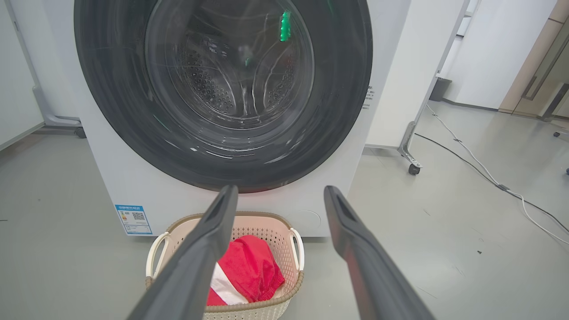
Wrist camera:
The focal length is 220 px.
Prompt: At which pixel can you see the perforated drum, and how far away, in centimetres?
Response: (209,88), 43.2 cm

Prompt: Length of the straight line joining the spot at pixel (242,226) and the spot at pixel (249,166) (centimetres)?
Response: around 17.2 cm

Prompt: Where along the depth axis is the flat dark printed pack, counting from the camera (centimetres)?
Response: can't see any flat dark printed pack

